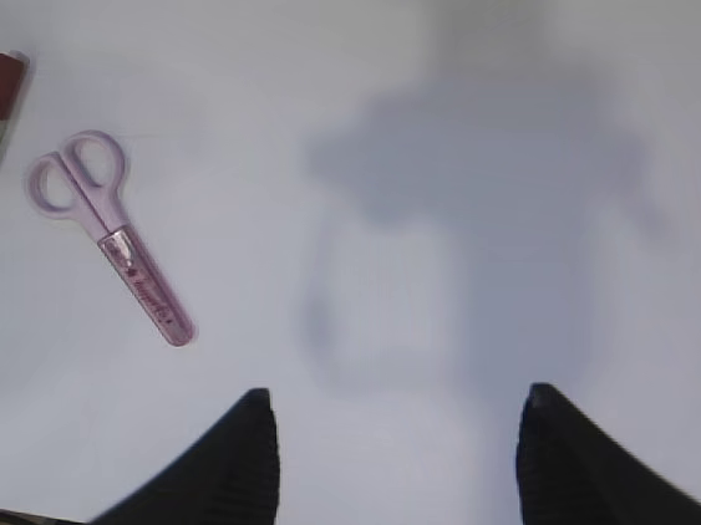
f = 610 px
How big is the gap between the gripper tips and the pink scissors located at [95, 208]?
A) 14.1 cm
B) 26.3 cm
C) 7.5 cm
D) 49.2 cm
B) 26.3 cm
